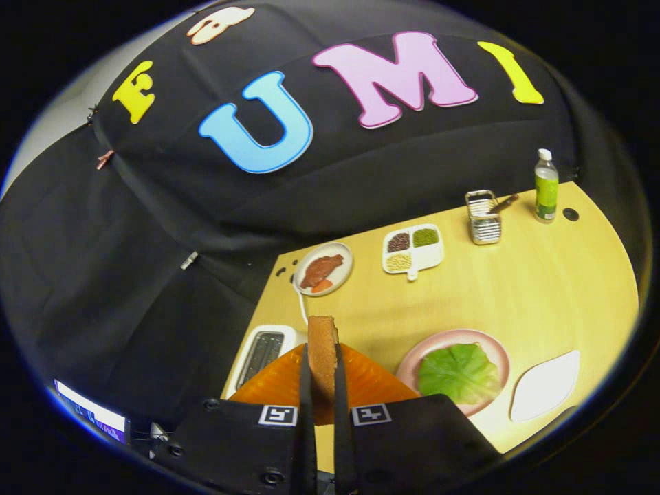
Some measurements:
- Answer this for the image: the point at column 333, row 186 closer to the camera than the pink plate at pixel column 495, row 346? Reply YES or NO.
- NO
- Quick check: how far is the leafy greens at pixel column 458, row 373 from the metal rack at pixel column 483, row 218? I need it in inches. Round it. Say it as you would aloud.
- fourteen inches
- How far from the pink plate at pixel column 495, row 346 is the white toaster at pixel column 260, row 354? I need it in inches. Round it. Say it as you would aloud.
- sixteen inches
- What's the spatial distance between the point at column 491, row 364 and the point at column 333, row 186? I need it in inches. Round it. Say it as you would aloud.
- twenty-five inches
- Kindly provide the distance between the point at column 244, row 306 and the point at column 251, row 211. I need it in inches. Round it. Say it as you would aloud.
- twenty-two inches
